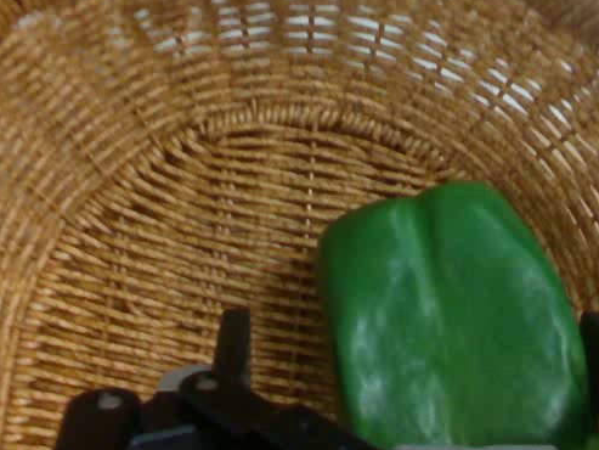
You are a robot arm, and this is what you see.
- quick q: the point at column 482, row 310 farther from cam than the point at column 413, row 116? Yes or no?
- no
- From this vantage point, how far off is the green pepper at column 453, row 314? Report lengths in inches.
- 7.0 inches
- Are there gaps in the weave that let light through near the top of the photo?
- Yes, there are.
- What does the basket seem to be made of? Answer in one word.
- Wicker
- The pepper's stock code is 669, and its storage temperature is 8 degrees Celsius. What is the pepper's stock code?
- It is 669.
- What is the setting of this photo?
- It shows the inside of a brown woven basket.
